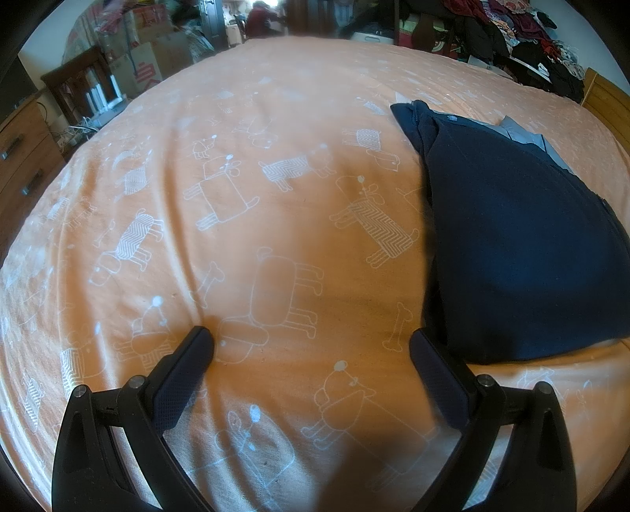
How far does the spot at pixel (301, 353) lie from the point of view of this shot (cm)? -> around 8.8 centimeters
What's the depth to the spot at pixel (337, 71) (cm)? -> around 30.8 centimeters
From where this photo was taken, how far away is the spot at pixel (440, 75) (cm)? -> around 40.4 centimeters
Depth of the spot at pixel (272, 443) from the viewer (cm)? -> around 6.8 centimeters
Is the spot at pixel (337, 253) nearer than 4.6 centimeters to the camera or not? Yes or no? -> no
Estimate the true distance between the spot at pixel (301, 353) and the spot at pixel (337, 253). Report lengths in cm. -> around 4.9 centimeters
